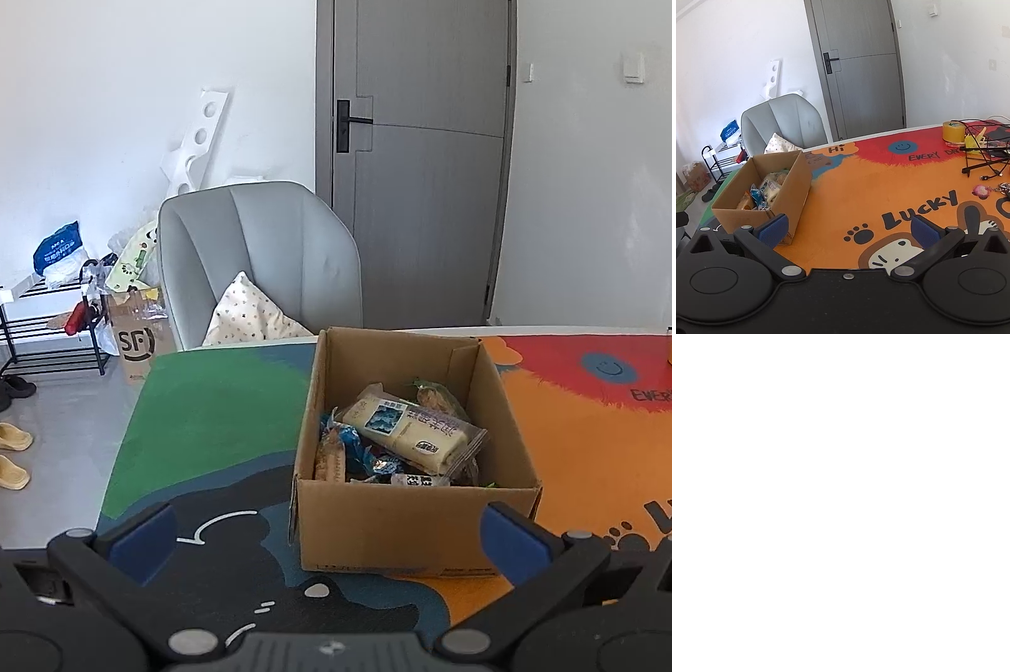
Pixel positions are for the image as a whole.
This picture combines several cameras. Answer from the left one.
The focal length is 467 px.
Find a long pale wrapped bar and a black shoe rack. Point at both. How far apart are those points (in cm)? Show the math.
Long pale wrapped bar: at (407, 432), depth ≈ 36.8 cm
Black shoe rack: at (42, 327), depth ≈ 190.6 cm
Difference in the image plane ≈ 147.6 cm
Depth difference = 190.6 - 36.8 = 153.8 cm
Straight-line distance = √(difference in the image plane² + depth difference²) = √(147.6² + 153.8²) = 213.2 cm
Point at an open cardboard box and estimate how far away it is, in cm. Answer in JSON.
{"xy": [417, 532], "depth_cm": 28.1}
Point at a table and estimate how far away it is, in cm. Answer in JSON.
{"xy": [211, 414], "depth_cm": 48.8}
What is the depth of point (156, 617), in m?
0.06
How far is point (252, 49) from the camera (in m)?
1.44
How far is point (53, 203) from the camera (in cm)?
166.3
